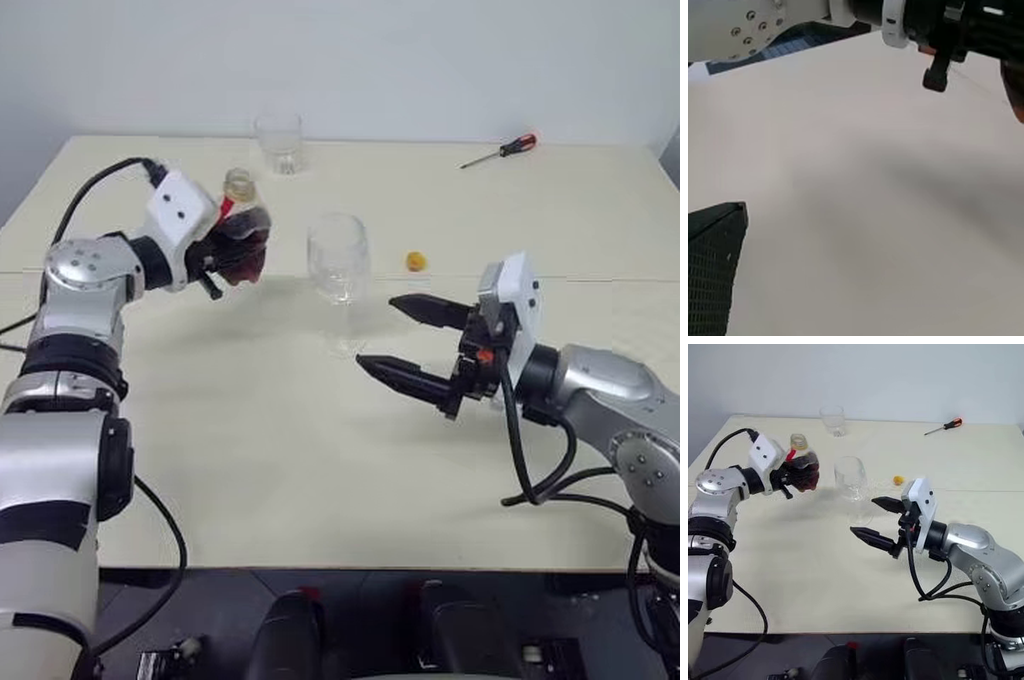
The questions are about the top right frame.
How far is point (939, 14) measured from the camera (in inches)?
11.27

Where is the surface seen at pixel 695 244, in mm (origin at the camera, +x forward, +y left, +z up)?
(78, 23, -11)

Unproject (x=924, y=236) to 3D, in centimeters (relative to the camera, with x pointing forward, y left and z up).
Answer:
(36.7, -4.6, -4.7)

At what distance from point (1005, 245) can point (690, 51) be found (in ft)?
0.74

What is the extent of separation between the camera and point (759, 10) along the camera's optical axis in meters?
0.30

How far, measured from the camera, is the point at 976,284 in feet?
1.06

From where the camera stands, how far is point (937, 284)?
329mm

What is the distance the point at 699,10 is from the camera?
28.4 cm

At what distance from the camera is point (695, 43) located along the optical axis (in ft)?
0.96

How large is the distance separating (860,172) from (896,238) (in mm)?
89

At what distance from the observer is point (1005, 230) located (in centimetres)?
35.9

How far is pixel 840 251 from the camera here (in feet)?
1.20

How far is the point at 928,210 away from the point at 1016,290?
0.313 feet

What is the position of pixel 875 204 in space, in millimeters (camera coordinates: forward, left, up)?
(403, -15, -28)

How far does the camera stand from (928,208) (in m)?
0.39
